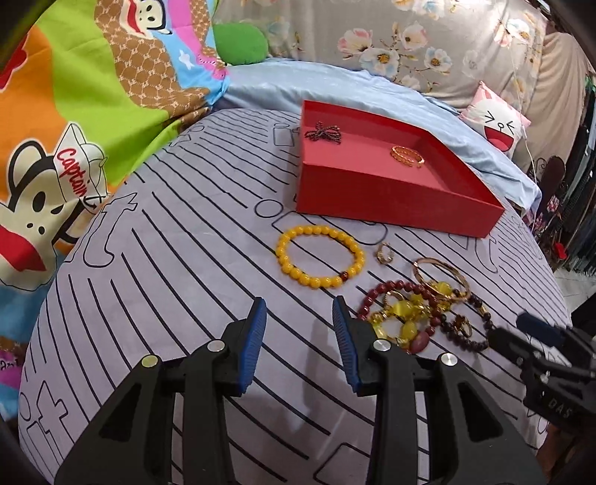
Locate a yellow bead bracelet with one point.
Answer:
(320, 257)

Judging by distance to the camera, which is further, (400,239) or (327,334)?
(400,239)

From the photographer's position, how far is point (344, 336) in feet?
0.294

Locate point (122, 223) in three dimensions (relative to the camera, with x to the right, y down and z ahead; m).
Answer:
(-0.159, -0.017, 0.162)

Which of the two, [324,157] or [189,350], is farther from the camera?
[324,157]

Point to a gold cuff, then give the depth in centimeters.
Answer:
(407,155), 34.5 centimeters

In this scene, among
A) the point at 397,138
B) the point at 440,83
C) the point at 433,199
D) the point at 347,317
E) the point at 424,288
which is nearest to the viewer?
the point at 347,317

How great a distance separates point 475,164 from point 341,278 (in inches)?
26.07

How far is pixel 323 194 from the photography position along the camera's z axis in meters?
0.182

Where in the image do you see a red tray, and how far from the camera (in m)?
[391,194], 0.179 m

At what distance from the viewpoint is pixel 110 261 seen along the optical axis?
137 mm

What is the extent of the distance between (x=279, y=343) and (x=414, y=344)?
3.33 inches

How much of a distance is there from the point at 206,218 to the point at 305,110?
26.3 centimetres

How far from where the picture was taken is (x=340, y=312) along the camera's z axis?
0.103 m

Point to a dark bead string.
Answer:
(323, 133)

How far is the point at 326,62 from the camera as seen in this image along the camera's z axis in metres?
0.960

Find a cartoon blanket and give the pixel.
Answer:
(75,112)

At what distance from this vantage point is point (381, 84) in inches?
34.93

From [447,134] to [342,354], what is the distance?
660 mm

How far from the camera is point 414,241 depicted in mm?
199

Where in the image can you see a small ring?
(384,254)

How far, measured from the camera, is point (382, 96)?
61.2cm

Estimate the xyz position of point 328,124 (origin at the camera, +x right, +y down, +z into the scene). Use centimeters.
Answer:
(5.1, -20.0, 35.0)
